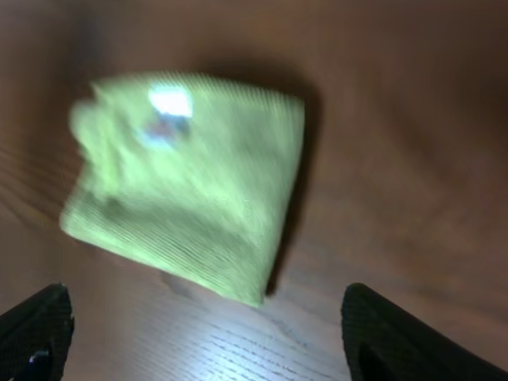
Left or right of the claw is the green cloth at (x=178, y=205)? -> Left.
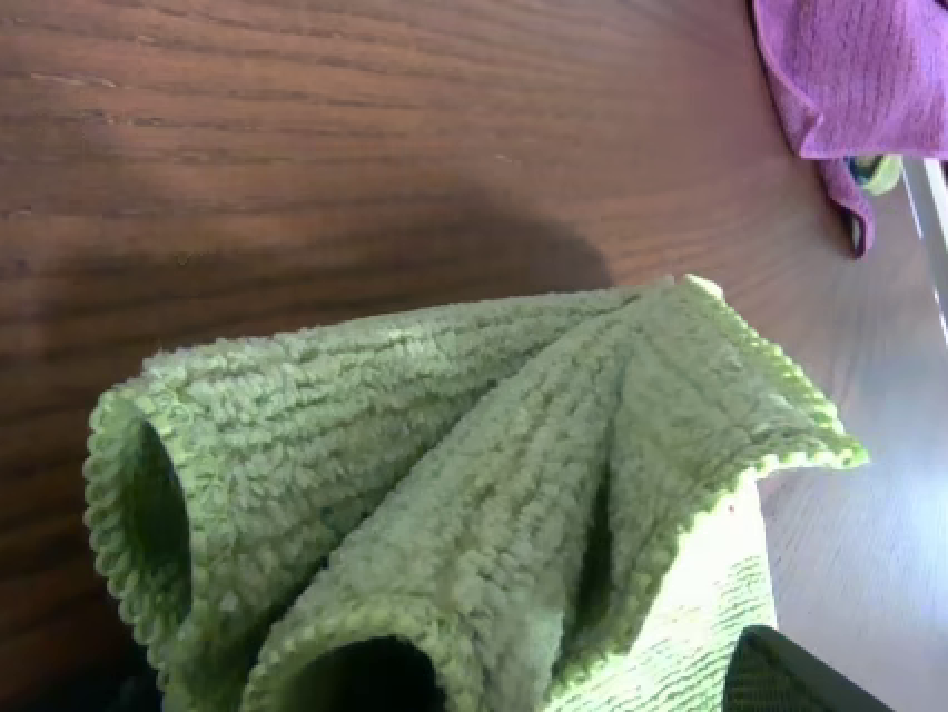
Left or right of the claw is the purple cloth at (x=875, y=63)? -> Right.
